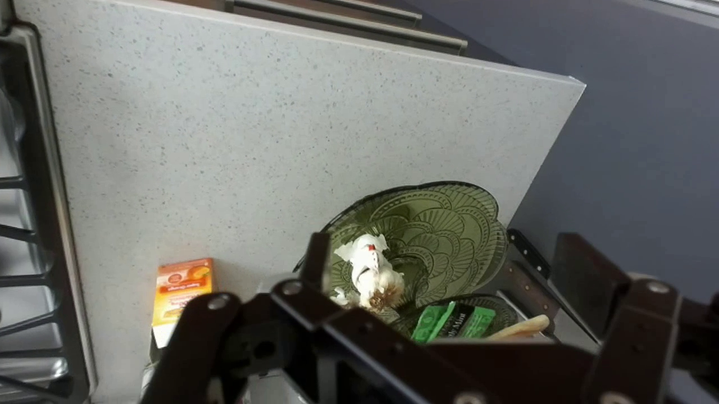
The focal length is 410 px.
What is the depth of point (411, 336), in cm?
40.3
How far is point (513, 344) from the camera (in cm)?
9.6
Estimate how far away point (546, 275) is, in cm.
64.3
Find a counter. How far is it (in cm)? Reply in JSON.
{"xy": [224, 139], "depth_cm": 47.5}
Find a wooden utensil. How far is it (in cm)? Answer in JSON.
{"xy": [519, 327], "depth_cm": 47.1}
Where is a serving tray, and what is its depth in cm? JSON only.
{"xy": [466, 224], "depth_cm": 53.0}
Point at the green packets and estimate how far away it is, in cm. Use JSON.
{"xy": [431, 322], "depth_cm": 40.7}
